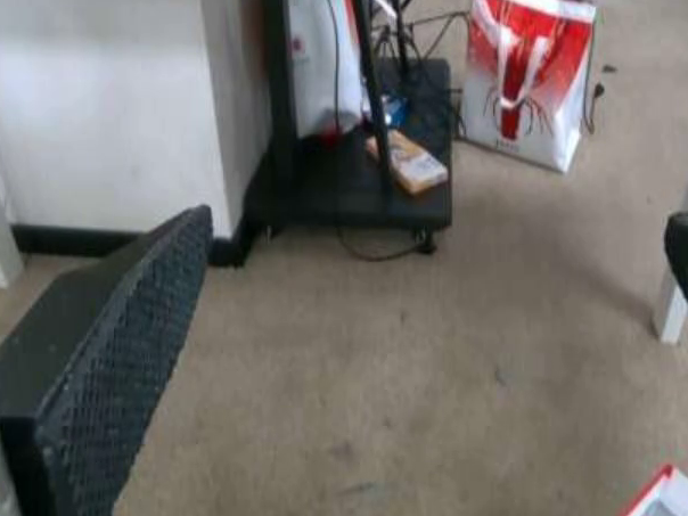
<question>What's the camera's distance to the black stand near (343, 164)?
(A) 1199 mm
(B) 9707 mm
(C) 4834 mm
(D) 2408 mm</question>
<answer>(A) 1199 mm</answer>
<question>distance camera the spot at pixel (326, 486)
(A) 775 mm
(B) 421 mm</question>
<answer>(A) 775 mm</answer>
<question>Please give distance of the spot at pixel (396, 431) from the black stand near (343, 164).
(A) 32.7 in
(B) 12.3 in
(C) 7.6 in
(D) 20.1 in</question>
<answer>(D) 20.1 in</answer>
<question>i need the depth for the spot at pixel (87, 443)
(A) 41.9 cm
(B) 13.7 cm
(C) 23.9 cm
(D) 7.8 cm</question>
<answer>(D) 7.8 cm</answer>
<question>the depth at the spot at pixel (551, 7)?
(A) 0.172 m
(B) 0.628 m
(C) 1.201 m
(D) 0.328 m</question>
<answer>(C) 1.201 m</answer>
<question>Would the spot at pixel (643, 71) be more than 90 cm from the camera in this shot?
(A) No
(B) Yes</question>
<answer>(B) Yes</answer>
